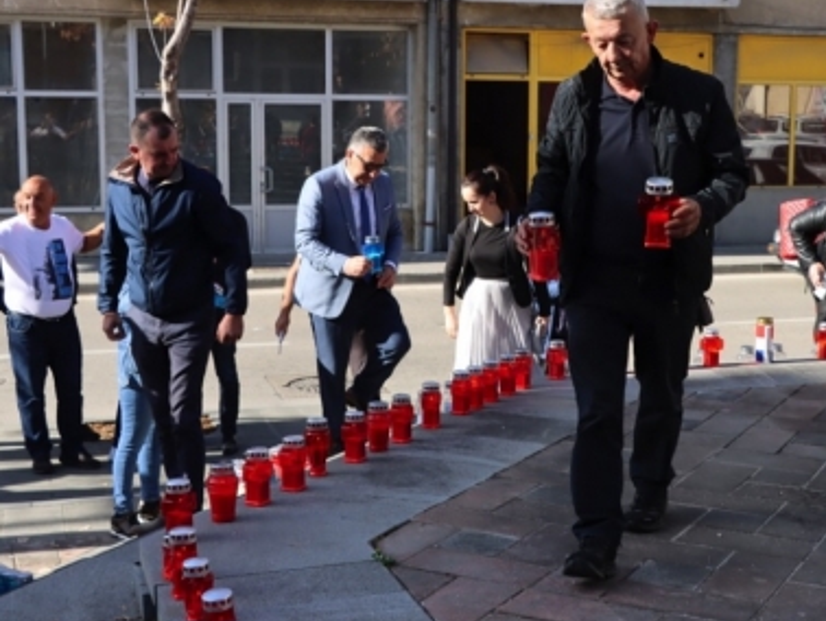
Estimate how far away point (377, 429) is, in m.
6.254
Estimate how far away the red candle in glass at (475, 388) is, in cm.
723.0
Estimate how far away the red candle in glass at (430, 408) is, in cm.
674.2
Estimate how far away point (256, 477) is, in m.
5.430
